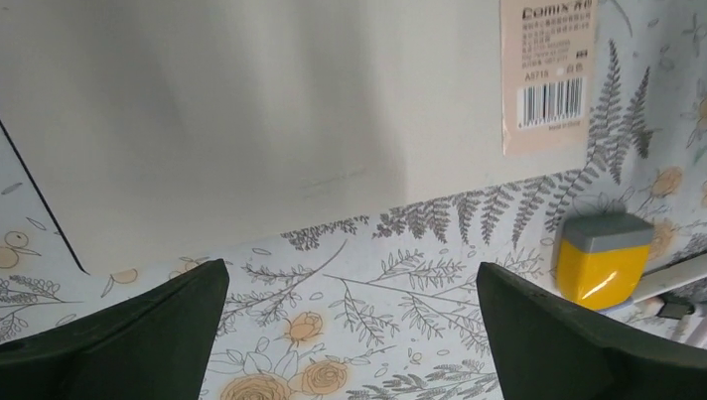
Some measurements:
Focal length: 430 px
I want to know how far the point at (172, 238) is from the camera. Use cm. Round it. 19
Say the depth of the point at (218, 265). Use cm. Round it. 14
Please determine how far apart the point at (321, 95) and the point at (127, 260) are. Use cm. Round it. 11
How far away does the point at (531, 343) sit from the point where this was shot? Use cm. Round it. 10
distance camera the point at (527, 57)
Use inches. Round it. 7
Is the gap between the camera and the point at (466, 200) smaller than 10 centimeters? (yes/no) no
